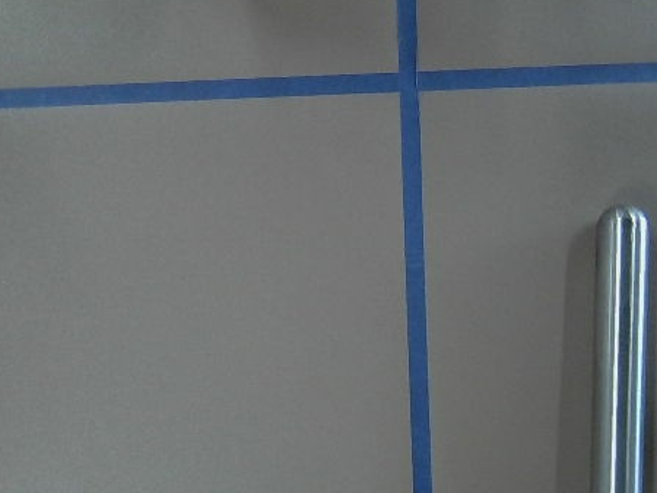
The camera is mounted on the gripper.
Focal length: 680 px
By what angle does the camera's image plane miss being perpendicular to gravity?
3 degrees
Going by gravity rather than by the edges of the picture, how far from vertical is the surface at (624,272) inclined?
85 degrees
